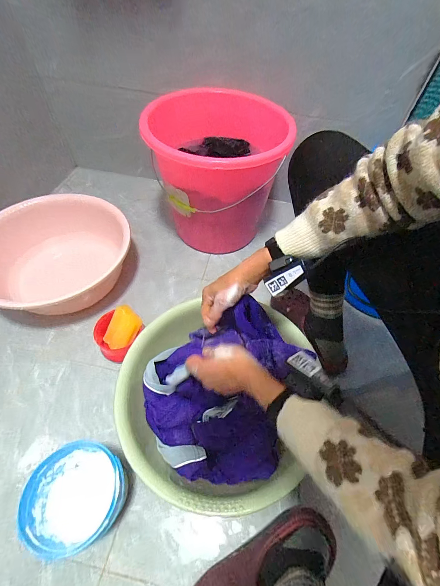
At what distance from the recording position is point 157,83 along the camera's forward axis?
79.9cm

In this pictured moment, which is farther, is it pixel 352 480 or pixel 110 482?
pixel 110 482

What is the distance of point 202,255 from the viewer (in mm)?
824

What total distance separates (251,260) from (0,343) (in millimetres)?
619

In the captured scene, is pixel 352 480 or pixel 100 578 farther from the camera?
pixel 100 578

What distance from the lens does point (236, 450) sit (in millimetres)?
469

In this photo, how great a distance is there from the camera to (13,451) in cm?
53.1

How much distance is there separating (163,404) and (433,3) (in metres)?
1.08

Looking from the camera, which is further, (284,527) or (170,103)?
(170,103)

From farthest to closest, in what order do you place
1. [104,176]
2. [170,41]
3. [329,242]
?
[104,176] > [170,41] > [329,242]

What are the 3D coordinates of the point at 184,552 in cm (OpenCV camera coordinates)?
(-5.7, 42.4, 45.9)

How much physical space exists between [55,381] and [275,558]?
0.52 meters

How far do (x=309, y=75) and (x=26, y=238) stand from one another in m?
0.85

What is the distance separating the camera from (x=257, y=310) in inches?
19.89

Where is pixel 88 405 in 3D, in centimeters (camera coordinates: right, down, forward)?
(-27.1, 23.3, 58.3)

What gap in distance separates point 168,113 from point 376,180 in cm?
61.4

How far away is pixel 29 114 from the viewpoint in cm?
80.8

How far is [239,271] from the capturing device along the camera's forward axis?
1.357 ft

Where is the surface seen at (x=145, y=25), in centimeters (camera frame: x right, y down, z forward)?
(-14.4, -52.2, 52.6)

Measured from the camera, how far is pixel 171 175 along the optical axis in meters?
0.61

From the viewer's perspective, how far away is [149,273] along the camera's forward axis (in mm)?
779

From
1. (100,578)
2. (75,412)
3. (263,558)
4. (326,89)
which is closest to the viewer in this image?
(263,558)

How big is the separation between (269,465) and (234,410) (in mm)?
108
